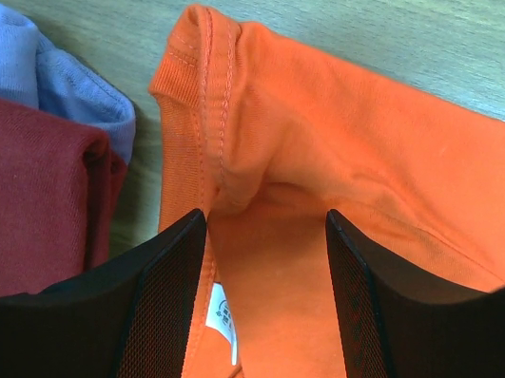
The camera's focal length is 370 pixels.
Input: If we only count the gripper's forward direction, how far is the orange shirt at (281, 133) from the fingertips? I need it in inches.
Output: Approximately 0.8 inches
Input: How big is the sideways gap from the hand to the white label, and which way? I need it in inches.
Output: Left by 0.9 inches
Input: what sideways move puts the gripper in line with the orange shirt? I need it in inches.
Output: Right by 0.3 inches
